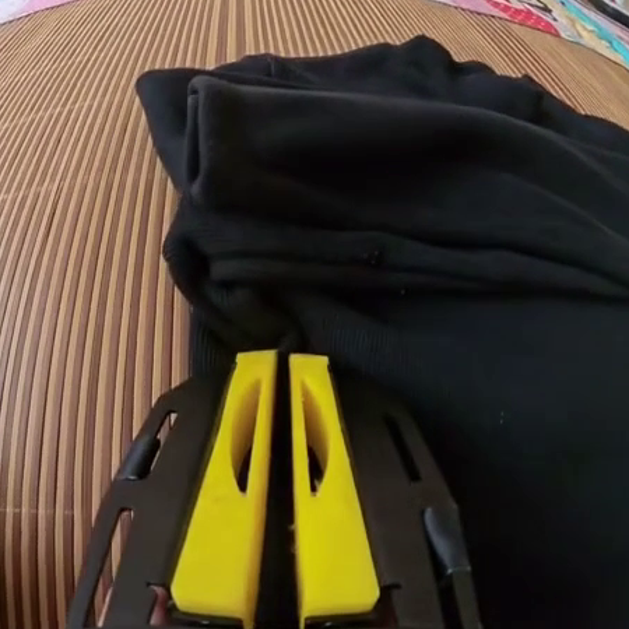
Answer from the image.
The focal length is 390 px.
Operator: If I'm looking through this camera, how far away is pixel 77,80 in millimeters?
Robot: 292 mm
Operator: Verify: pixel 6,456 has smaller depth from the camera than pixel 119,73.
Robot: yes
Operator: Along the viewing direction, how far away is pixel 30,628 in millimeters?
Robot: 104 mm
Operator: between pixel 478,46 and pixel 129,104 which is further from camera
Robot: pixel 478,46
Operator: Estimate the distance from the camera to pixel 315,49. [millimeters]
Robot: 348 mm
